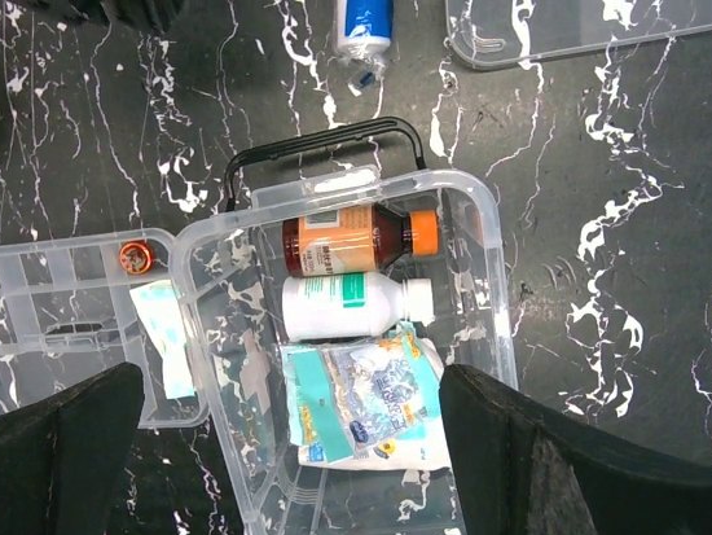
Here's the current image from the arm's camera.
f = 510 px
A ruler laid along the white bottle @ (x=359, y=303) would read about 9.9 centimeters.
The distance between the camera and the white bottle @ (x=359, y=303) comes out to 33.4 centimeters.
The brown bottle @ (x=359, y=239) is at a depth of 32.1 centimeters.
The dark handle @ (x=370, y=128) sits 27.0 centimeters from the camera.
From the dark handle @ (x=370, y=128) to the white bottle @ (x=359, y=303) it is 11.2 centimeters.
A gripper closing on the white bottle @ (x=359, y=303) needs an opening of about 4.2 centimeters.
